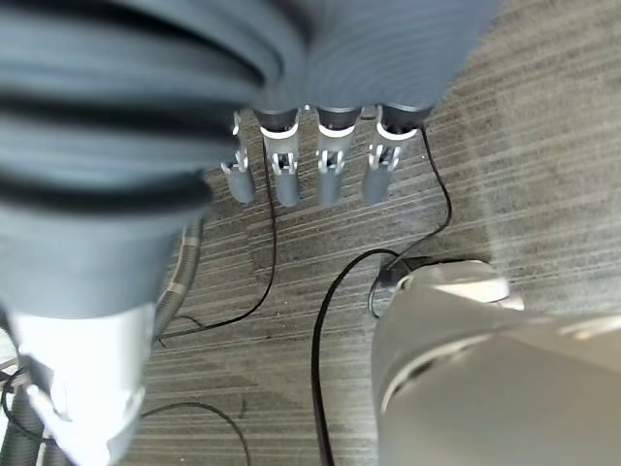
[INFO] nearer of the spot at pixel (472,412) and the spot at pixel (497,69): the spot at pixel (472,412)
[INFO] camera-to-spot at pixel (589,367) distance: 12.9 cm
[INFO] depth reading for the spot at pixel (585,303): 49.6 cm
